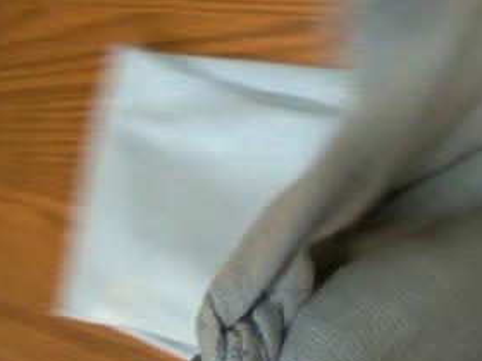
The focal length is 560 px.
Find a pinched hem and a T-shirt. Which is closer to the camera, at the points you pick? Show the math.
Pinched hem: pixel (243, 358), depth: about 8.5 cm
T-shirt: pixel (191, 203), depth: about 30.8 cm
Comparison: 8.5 < 30.8
Closer: pinched hem
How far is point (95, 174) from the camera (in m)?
0.336
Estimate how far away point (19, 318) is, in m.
0.356
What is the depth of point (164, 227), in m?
0.315
